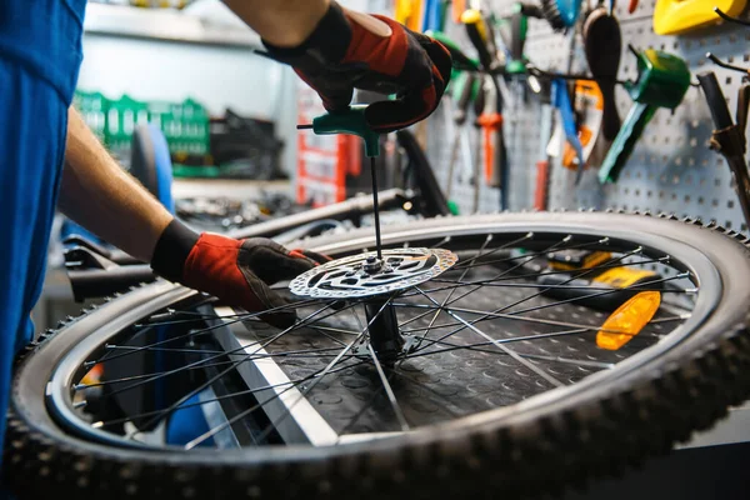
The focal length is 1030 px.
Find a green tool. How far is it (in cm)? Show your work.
Location: (371, 146)
Edge pixels: (340, 111), (381, 260)
Apparent span = sqrt((381 - 340)**2 + (260 - 111)**2) = 155 px
Physical span ~ 14.0 cm
Depth = focal length * physical span / apparent span = 1030 * 14.0 / 155 = 93.0 cm
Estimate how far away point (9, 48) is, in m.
0.803
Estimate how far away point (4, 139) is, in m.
0.805
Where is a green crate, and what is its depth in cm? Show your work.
Location: (155, 113)
Edge pixels: (76, 106), (209, 134)
Apparent span = sqrt((209 - 76)**2 + (134 - 106)**2) = 136 px
Physical span ~ 37.6 cm
Depth = focal length * physical span / apparent span = 1030 * 37.6 / 136 = 284.8 cm
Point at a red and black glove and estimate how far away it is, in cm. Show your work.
Location: (233, 268)
Edge pixels: (155, 249), (329, 259)
Apparent span = sqrt((329 - 155)**2 + (259 - 249)**2) = 174 px
Physical span ~ 18.1 cm
Depth = focal length * physical span / apparent span = 1030 * 18.1 / 174 = 107.1 cm
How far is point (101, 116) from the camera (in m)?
2.777
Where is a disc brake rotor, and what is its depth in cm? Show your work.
Location: (373, 273)
Edge pixels: (289, 288), (458, 259)
Apparent span = sqrt((458 - 289)**2 + (288 - 259)**2) = 171 px
Physical span ~ 15.5 cm
Depth = focal length * physical span / apparent span = 1030 * 15.5 / 171 = 93.4 cm
